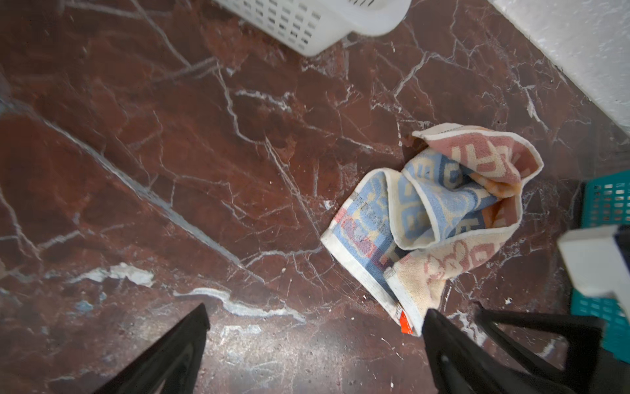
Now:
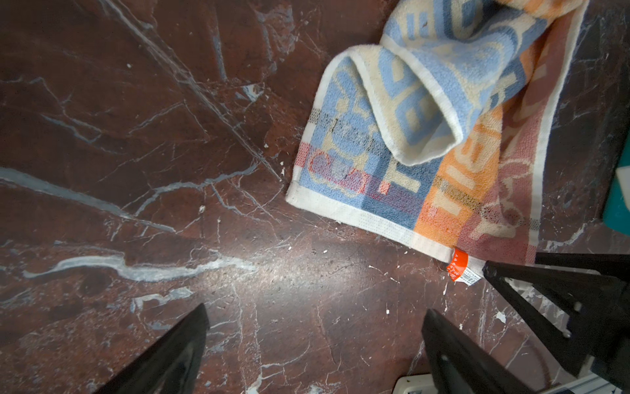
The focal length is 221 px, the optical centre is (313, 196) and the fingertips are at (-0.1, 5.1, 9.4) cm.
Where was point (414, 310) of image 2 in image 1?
[413, 390]
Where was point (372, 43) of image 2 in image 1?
[397, 170]
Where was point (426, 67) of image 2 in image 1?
[425, 193]
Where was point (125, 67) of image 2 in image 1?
[268, 183]
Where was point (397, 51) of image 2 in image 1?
[410, 179]
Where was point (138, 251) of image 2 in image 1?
[239, 291]
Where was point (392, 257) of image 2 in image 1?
[399, 335]
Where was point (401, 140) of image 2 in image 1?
[401, 232]
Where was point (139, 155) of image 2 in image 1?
[259, 230]
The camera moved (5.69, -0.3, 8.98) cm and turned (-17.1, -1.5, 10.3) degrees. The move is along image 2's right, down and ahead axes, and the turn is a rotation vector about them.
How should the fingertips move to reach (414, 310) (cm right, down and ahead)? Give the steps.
Match in image 1: (413, 390)
Lens distortion: small, but non-square pixels can throw off triangulation
Depth by eye ≈ 23.3 cm
Right of the camera ≈ 10.6 cm
Down from the camera ≈ 11.3 cm
Offset = (right, down, depth) - fingertips = (10.6, 11.3, 23.3) - (-0.1, 5.1, 9.4) = (10.7, 6.2, 13.9) cm
Between the fingers? no
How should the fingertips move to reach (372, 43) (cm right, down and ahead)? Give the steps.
Match in image 1: (397, 170)
Lens distortion: small, but non-square pixels can throw off triangulation
Depth by eye ≈ 16.6 cm
Right of the camera ≈ 4.4 cm
Down from the camera ≈ -10.7 cm
Offset = (right, down, depth) - fingertips = (4.4, -10.7, 16.6) - (-0.1, 5.1, 9.4) = (4.5, -15.8, 7.2) cm
Between the fingers? no
